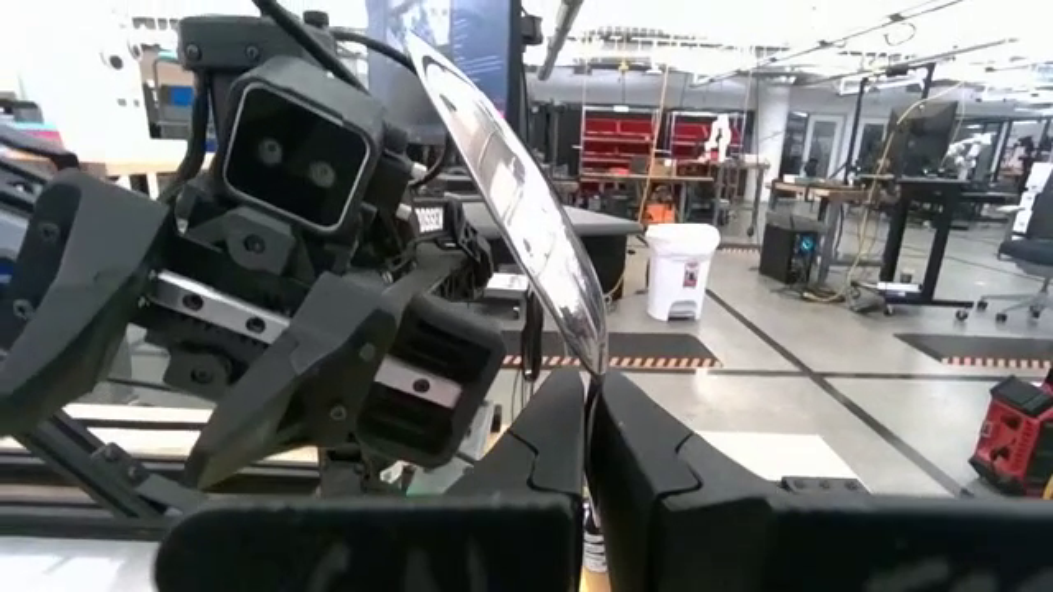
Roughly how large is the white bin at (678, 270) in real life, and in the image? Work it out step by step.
Real span ~ 61.9 cm
Edge pixels: (682, 224), (682, 318)
Apparent span = 318 - 224 = 94 px
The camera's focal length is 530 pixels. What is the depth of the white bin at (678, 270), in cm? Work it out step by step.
Depth = focal length * real span / apparent span = 530 * 61.9 / 94 = 349.0 cm
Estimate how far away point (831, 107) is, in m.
4.770
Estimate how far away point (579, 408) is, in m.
0.083
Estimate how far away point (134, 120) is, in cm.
344.3
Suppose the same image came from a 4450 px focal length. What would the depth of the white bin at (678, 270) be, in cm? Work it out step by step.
Depth = focal length * real span / apparent span = 4450 * 61.9 / 94 = 2930.4 cm
